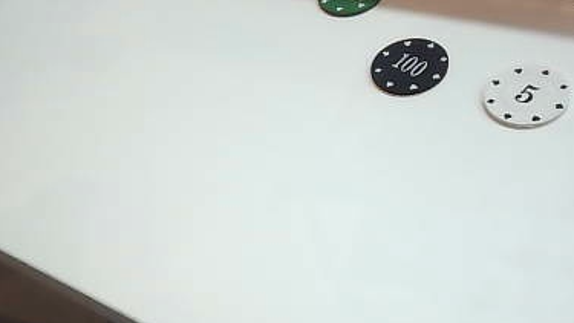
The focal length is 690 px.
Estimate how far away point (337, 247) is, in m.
0.321
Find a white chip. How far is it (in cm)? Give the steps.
Location: (527, 95)
Edge pixels: (487, 109), (567, 83)
Size in the image = √((567 − 487)² + (109 − 83)²) = 84 px
Physical size ≈ 3.8 cm
Distance = focal length × physical size / size in the image = 690 × 3.8 / 84 = 31.2 cm
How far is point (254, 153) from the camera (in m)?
0.364
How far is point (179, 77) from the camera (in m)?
0.411
